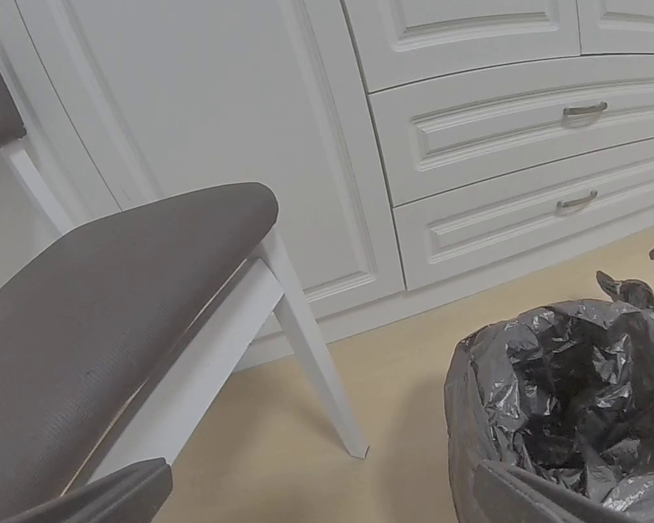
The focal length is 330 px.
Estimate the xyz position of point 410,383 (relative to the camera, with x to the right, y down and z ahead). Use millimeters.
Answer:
(151, 216, 562)

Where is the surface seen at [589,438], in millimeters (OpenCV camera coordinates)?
(295, 187, 279)

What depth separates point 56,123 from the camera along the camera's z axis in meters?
0.38

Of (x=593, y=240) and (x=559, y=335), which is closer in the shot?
(x=559, y=335)

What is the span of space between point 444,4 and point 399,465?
0.67m

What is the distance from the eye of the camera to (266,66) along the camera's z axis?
0.41m

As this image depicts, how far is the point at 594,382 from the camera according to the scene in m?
0.29

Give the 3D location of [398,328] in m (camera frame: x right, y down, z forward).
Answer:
(0.150, 0.137, 0.680)

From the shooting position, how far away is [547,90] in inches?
18.63

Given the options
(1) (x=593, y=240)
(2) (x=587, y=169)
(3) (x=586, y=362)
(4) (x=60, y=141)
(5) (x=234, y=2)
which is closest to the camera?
(3) (x=586, y=362)

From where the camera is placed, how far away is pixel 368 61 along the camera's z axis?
16.87 inches

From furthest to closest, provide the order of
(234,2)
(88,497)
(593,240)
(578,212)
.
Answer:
(593,240) → (578,212) → (234,2) → (88,497)

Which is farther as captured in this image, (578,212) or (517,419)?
(578,212)

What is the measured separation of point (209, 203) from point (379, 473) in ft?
1.47

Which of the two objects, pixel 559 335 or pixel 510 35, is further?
pixel 510 35

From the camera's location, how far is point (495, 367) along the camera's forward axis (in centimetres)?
27.4

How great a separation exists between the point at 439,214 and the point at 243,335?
1.446 ft

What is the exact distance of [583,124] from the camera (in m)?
0.51

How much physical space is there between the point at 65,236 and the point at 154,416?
1.114 feet

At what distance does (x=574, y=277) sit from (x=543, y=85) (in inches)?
16.46

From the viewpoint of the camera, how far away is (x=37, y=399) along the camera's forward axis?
11.2cm

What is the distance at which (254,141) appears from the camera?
46.0 centimetres

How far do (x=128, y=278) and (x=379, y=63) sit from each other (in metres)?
0.42
